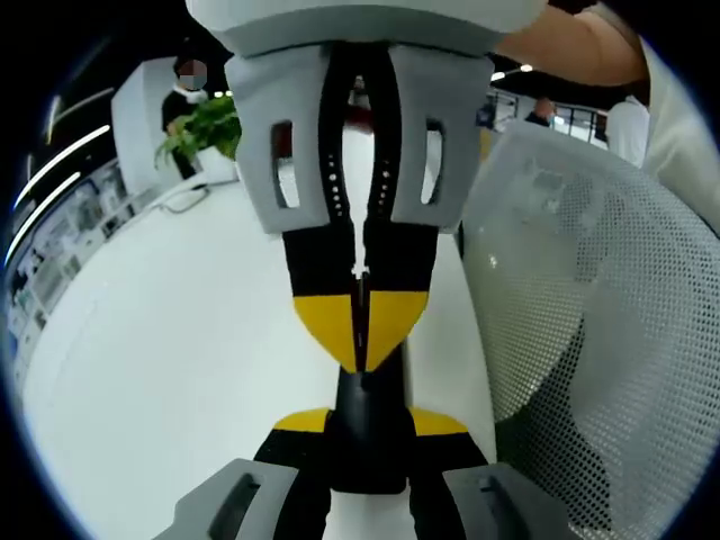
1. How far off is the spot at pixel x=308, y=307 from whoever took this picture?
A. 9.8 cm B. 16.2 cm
A
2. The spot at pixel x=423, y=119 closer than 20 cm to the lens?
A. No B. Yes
B
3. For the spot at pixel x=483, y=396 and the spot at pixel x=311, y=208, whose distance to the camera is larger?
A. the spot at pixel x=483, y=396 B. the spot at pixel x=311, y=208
A
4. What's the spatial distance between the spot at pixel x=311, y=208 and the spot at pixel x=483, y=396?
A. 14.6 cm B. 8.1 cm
A
